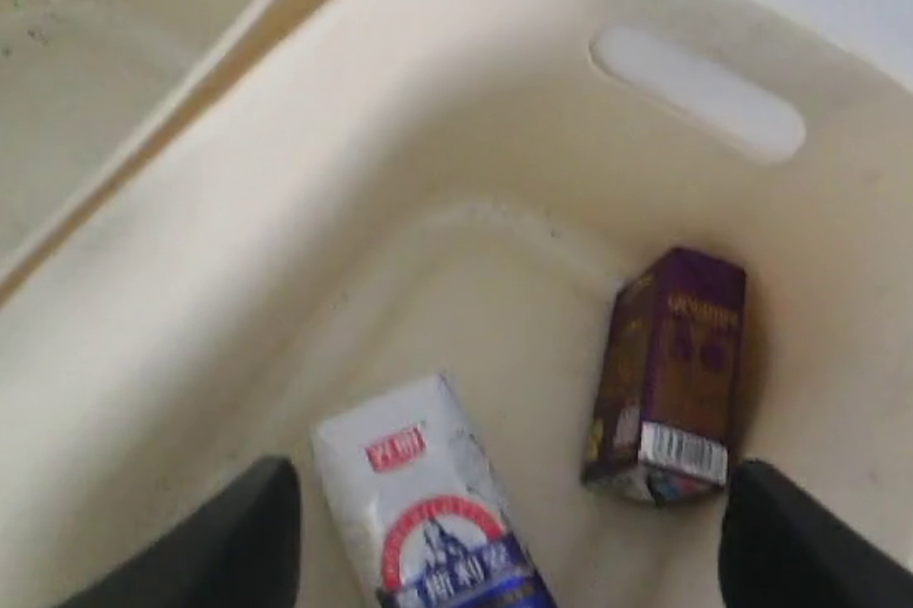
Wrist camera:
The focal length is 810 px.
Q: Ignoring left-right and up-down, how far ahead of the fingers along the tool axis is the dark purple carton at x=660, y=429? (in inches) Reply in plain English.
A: Along the tool axis, the dark purple carton at x=660, y=429 sits beyond the tool tip by 5.3 in.
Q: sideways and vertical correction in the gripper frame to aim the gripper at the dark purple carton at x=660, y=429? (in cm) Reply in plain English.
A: The in-plane displacement from the gripper axis to the dark purple carton at x=660, y=429 amounts to 4.5 cm to the right and 6.3 cm down.
